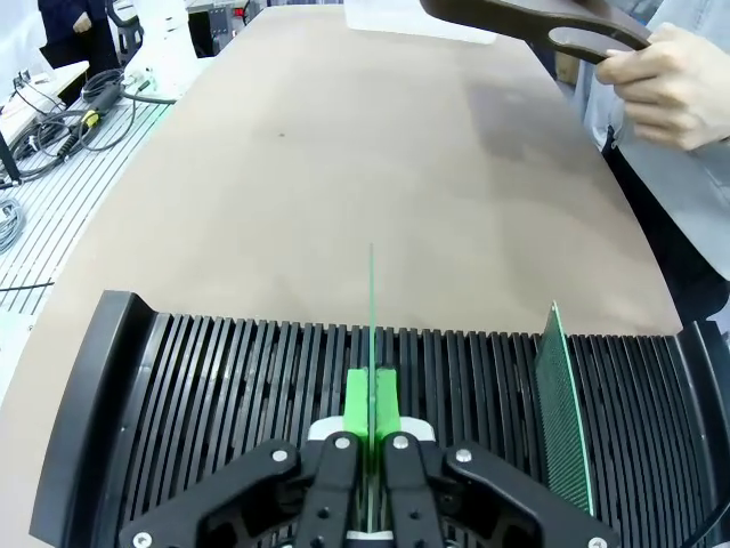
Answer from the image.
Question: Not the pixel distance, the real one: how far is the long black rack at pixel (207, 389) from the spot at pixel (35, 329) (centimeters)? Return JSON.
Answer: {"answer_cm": 20.2}

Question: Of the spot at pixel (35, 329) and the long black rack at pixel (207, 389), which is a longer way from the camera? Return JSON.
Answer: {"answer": "spot at pixel (35, 329)"}

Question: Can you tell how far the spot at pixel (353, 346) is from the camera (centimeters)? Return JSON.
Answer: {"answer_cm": 26.2}

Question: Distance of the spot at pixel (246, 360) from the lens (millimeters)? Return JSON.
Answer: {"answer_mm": 255}

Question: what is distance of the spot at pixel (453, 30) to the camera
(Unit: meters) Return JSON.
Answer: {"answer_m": 0.652}

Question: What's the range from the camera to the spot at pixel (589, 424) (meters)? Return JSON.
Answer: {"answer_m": 0.230}

